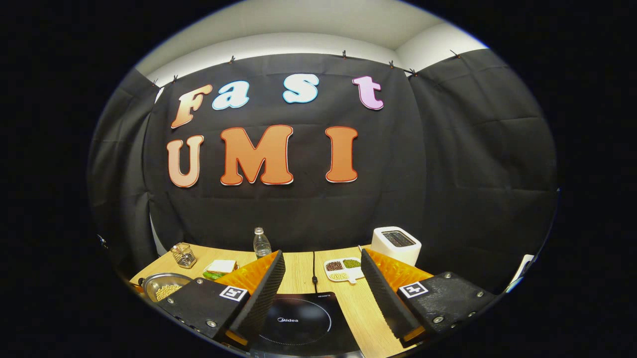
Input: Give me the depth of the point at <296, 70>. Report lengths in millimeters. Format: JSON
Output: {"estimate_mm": 683}
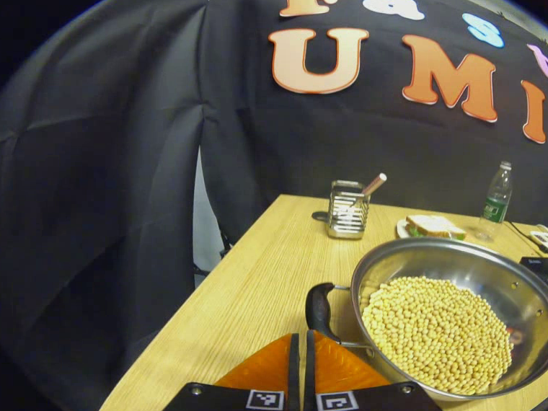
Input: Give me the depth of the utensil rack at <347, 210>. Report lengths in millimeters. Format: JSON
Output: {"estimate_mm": 418}
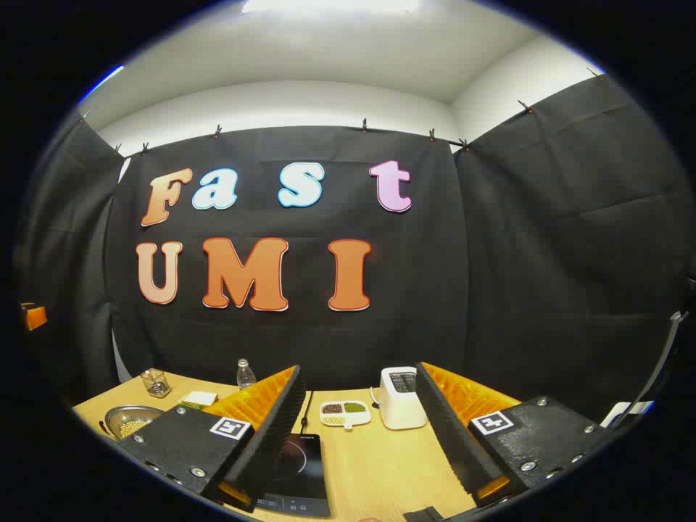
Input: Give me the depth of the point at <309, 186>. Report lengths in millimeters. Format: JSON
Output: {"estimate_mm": 908}
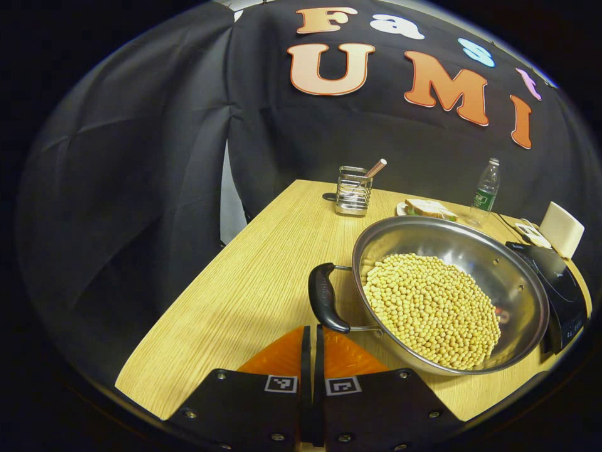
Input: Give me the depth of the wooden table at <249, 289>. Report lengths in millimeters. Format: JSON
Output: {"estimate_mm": 215}
